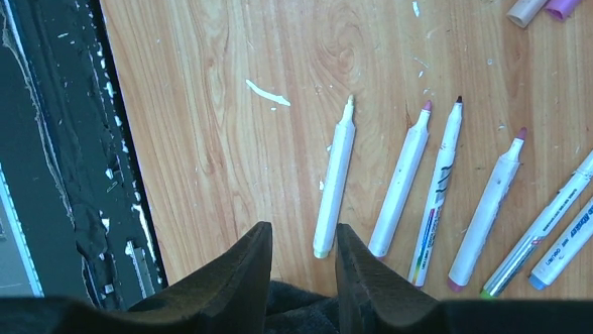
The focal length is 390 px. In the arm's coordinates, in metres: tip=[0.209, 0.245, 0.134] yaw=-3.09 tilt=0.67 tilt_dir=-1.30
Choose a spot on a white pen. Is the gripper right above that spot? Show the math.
White pen: at (344, 133)
Spot straight below the gripper: (340, 175)
Gap right in the image ≈ 0.003 m
Gap up in the image ≈ 0.028 m
Image right, in the arm's axes = (cos(yaw), sin(yaw)) = (cos(-3.09), sin(-3.09)) = (-0.999, -0.052)
Image up, in the arm's axes = (-sin(yaw), cos(yaw)) = (0.052, -0.999)
Move = gap right × image right + gap up × image up = 0.003 × (-0.999, -0.052) + 0.028 × (0.052, -0.999) = (-0.002, -0.028) m
Target = tip + move = (0.209, 0.245) + (-0.002, -0.028) = (0.207, 0.217) m
Length of the move = √((-0.002)² + (-0.028)²) = 0.028 m
Lined up (within 0.02 m)? 0.028 ≥ 0.02, so no
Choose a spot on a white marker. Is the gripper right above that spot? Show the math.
White marker: at (418, 133)
Spot straight below the gripper: (340, 175)
Gap right in the image ≈ 0.049 m
Gap up in the image ≈ 0.029 m
Image right, in the arm's axes = (cos(yaw), sin(yaw)) = (cos(-3.09), sin(-3.09)) = (-0.999, -0.052)
Image up, in the arm's axes = (-sin(yaw), cos(yaw)) = (0.052, -0.999)
Move = gap right × image right + gap up × image up = 0.049 × (-0.999, -0.052) + 0.029 × (0.052, -0.999) = (-0.047, -0.032) m
Target = tip + move = (0.209, 0.245) + (-0.047, -0.032) = (0.162, 0.213) m
Length of the move = √((-0.047)² + (-0.032)²) = 0.057 m
Lined up (within 0.02 m)? 0.057 ≥ 0.02, so no
